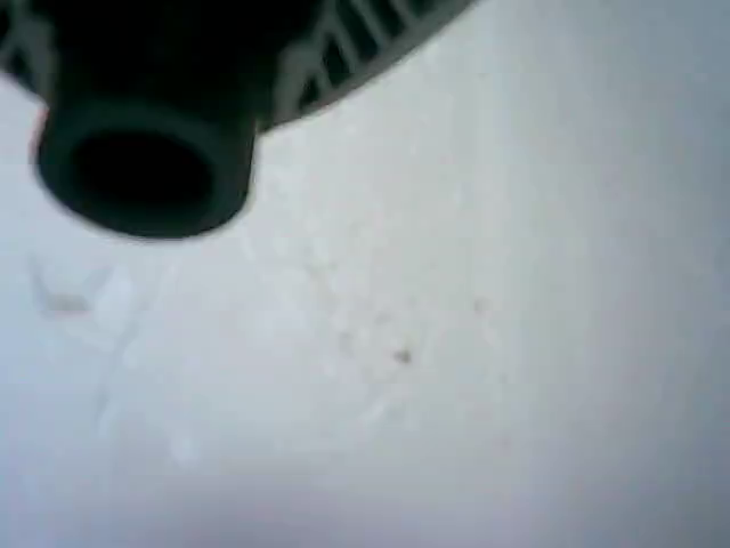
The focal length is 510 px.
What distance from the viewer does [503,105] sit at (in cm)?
17.3

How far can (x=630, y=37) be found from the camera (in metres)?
0.164

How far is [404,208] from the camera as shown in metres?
0.190

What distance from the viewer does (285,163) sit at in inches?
7.25

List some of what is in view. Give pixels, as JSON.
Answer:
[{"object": "black sleeve", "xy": [143, 159]}]

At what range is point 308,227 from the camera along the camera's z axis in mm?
195

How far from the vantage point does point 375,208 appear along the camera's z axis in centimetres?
19.0

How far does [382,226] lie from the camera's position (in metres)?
0.193
